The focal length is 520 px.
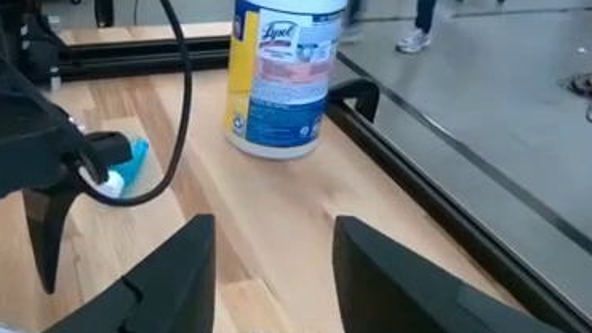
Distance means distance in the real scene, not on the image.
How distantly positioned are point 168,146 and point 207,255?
18.89 inches

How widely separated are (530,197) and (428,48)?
154.9 cm

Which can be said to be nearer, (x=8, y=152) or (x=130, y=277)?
(x=130, y=277)

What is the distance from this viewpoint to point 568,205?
7.276 ft

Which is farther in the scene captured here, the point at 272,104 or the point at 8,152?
the point at 272,104

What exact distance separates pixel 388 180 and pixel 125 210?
10.68 inches

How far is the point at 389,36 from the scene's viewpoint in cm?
358.7

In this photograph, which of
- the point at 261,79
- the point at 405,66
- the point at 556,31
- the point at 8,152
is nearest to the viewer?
the point at 8,152

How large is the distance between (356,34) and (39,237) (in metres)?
3.39

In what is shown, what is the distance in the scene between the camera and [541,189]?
229.0 centimetres

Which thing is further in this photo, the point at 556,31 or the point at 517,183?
the point at 556,31

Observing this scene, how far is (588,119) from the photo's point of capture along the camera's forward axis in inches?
114.86

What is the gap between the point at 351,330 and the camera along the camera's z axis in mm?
96

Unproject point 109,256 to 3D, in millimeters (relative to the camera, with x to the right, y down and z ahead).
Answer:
(-150, 73, 405)

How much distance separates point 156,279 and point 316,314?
33.9 cm

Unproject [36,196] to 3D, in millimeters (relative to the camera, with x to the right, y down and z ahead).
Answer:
(-171, 20, 324)

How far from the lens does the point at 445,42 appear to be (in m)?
3.63

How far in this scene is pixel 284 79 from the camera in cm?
50.2

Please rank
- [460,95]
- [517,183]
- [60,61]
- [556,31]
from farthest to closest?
[556,31], [460,95], [517,183], [60,61]

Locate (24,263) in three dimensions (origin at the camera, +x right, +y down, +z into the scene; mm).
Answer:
(-211, 76, 383)

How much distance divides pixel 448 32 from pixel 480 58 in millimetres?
434

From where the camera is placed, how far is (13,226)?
1.351ft

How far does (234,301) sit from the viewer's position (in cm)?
39.3
